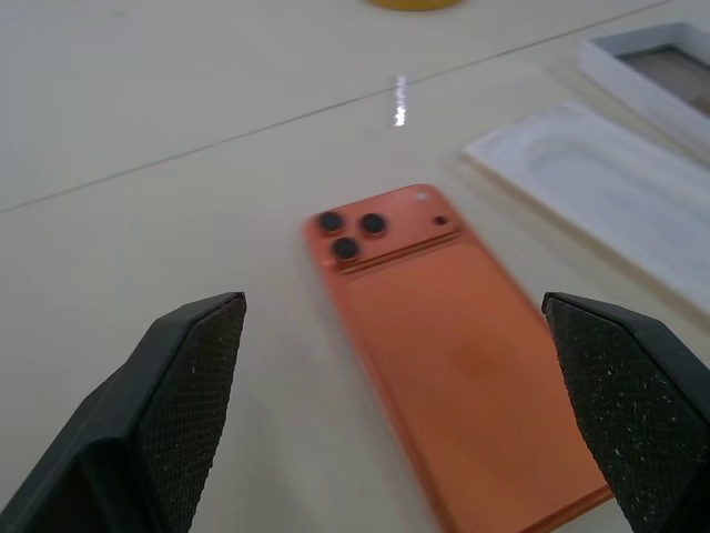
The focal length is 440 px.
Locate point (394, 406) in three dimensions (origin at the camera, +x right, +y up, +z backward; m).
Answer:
(0.014, -0.049, -0.156)

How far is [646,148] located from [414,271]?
0.181 m

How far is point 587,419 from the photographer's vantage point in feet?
0.278

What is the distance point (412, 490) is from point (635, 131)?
26.7 centimetres

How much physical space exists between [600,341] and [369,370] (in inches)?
3.87

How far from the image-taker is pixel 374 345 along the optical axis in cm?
17.4

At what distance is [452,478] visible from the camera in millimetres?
138

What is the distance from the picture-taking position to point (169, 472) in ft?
0.207

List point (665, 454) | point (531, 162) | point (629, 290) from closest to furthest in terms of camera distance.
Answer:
point (665, 454) < point (629, 290) < point (531, 162)

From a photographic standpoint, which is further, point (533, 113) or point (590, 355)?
point (533, 113)

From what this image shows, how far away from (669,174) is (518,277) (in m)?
0.127

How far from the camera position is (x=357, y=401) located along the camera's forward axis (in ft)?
0.533

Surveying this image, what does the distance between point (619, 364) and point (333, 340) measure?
4.79 inches

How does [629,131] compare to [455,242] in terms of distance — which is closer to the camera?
[455,242]

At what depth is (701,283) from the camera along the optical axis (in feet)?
0.641

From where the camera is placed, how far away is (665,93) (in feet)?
0.956

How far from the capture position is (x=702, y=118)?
10.79 inches

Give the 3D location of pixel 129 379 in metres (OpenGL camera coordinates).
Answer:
(-0.033, -0.016, -0.063)

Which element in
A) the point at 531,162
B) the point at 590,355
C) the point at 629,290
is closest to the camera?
the point at 590,355

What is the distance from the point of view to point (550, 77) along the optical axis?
0.327 metres

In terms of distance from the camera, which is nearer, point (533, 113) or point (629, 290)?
point (629, 290)

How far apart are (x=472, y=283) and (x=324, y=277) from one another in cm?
6.6

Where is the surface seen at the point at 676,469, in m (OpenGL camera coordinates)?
(0.045, -0.028, -0.061)
